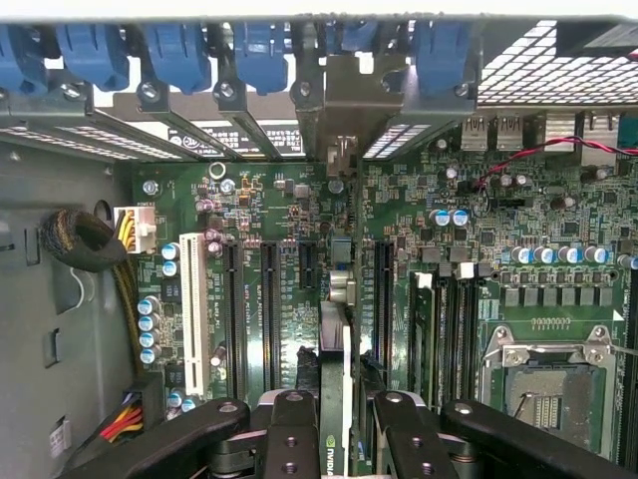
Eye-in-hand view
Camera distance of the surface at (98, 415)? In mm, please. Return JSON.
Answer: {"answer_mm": 190}
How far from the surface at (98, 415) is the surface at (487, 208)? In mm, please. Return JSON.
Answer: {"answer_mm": 225}
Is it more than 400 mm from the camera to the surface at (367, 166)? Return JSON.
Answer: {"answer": false}
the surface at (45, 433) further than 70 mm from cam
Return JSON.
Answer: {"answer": true}
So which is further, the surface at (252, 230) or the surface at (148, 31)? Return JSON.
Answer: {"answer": "surface at (252, 230)"}
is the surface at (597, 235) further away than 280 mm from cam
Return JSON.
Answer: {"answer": false}
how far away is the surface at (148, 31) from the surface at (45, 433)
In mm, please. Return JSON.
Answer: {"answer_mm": 158}
